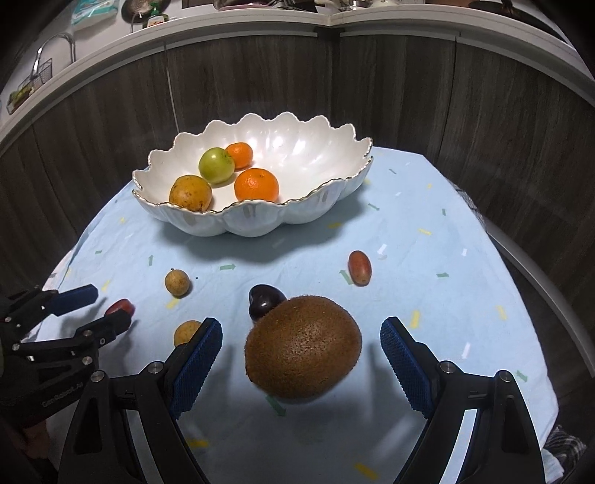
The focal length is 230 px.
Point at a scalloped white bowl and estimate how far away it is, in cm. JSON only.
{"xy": [319, 164], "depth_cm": 30.3}
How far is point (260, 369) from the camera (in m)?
0.10
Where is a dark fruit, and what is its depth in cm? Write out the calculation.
Position in the image: (263, 298)
Endpoints: (249, 308), (276, 288)
Apparent size = sqrt((276 - 249)**2 + (308 - 288)**2) = 34 px
Real size ~ 2.3 cm
Distance = focal length * real size / apparent size = 230 * 2.3 / 34 = 15.6 cm
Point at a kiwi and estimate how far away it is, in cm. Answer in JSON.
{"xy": [304, 345], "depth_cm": 9.8}
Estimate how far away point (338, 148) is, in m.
0.28
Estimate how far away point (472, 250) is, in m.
0.19
